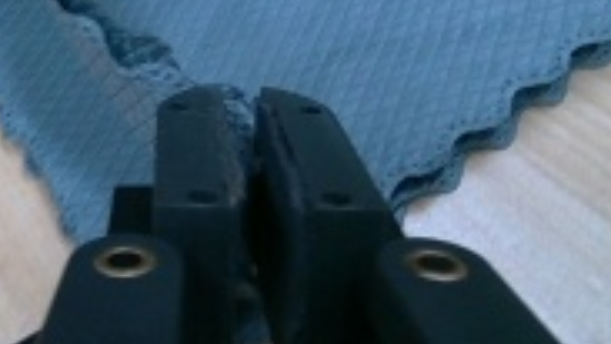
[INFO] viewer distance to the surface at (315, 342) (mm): 78
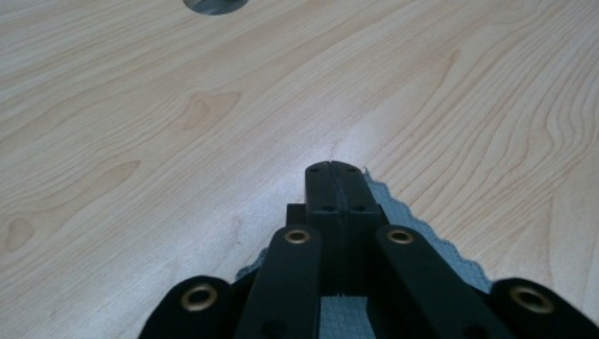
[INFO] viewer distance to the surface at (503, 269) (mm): 136
